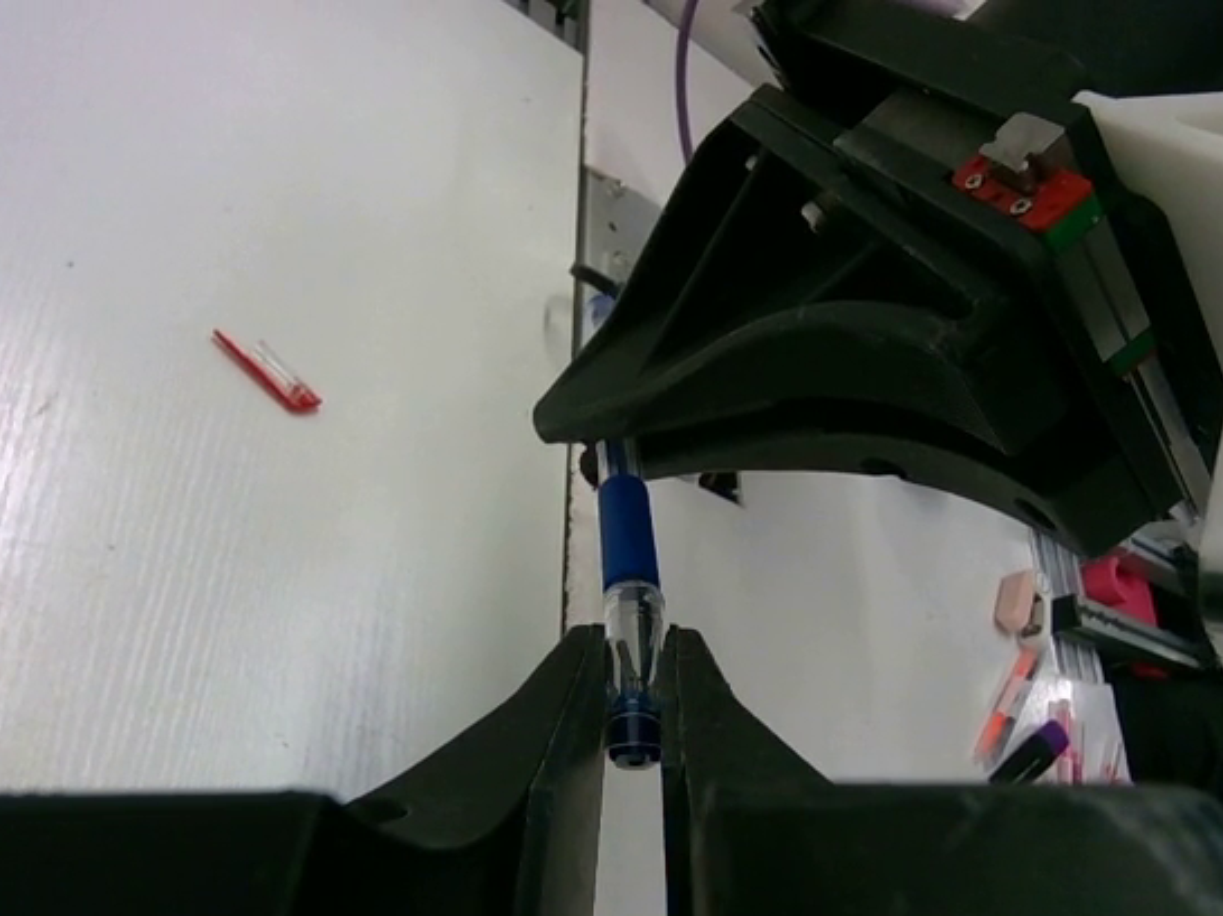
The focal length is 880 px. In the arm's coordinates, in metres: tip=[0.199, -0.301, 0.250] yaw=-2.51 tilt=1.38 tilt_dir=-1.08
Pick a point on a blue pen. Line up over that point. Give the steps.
Blue pen: at (632, 603)
Where the gripper would land: (629, 647)
Gap right in the picture ~ 0.000 m
Gap up in the picture ~ 0.007 m
Picture right, in the arm's axes = (cos(yaw), sin(yaw)) = (cos(-2.51), sin(-2.51)) = (-0.807, -0.590)
Picture up, in the arm's axes = (-sin(yaw), cos(yaw)) = (0.590, -0.807)
Move = gap right * picture right + gap up * picture up = 0.000 * (-0.807, -0.590) + 0.007 * (0.590, -0.807) = (0.004, -0.006) m
Goal = tip + move = (0.199, -0.301) + (0.004, -0.006) = (0.203, -0.307) m
Length of the move = sqrt(0.004**2 + (-0.006)**2) = 0.007 m
Lined up before the move (within 0.02 m)? 0.007 < 0.02, so yes
